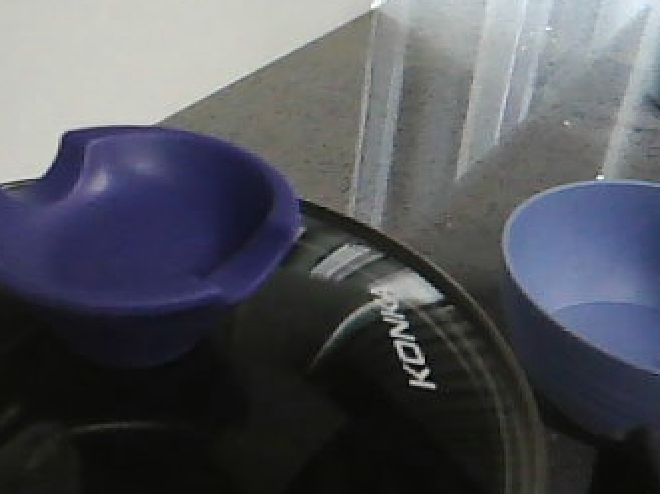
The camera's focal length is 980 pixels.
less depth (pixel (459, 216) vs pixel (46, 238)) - pixel (46, 238)
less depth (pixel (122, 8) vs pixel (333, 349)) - pixel (333, 349)
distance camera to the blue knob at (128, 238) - 19.3 cm
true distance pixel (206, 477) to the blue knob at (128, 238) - 4.8 cm
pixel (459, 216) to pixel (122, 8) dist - 22.0 cm
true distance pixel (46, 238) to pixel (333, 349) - 6.4 cm
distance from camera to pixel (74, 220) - 19.3 cm
